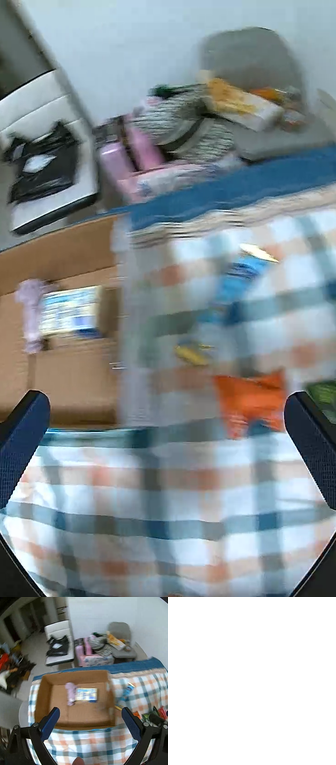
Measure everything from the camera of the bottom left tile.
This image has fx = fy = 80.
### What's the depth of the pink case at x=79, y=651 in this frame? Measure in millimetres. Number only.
1100

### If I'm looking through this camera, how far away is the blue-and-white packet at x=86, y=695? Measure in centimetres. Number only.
37.1

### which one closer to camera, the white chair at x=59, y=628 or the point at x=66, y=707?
point at x=66, y=707

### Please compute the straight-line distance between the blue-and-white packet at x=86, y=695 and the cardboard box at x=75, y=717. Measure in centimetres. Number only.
12.6

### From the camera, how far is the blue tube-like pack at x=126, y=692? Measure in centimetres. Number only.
38.8

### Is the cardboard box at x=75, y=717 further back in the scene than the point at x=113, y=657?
No.

